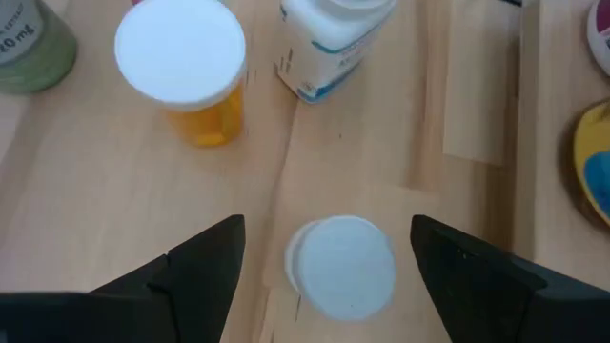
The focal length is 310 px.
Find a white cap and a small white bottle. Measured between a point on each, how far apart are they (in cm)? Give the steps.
White cap: pixel (191, 70), depth ~ 10.7 cm
Small white bottle: pixel (344, 265), depth ~ 9.9 cm
Gap in the image plane ~ 8.3 cm
Depth gap = 10.7 - 9.9 = 0.8 cm
Distance = sqrt(gap in the image plane**2 + depth gap**2) = sqrt(8.3**2 + 0.8**2) = 8.3 cm
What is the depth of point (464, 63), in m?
0.206
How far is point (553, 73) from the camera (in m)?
0.156
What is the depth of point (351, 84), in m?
0.190
